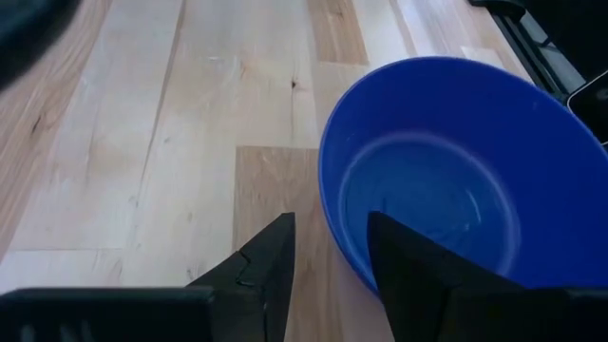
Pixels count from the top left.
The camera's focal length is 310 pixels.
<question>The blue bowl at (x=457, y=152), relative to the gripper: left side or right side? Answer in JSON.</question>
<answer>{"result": "right"}</answer>
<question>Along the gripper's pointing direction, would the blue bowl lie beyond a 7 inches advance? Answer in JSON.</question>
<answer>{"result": false}</answer>
